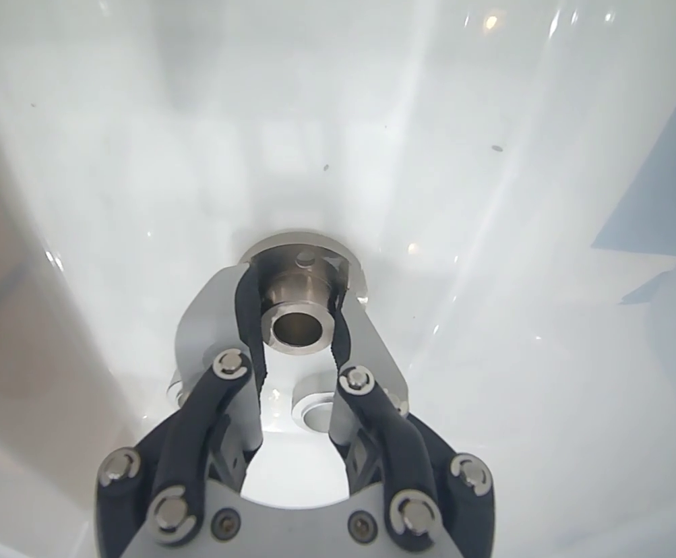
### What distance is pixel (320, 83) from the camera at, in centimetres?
~9.6 cm

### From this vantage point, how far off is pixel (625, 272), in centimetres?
~14.6 cm

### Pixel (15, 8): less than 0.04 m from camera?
Nope

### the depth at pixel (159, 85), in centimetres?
~9.0 cm

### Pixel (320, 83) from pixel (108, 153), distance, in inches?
~2.9 in

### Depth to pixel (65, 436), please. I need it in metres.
~0.131 m

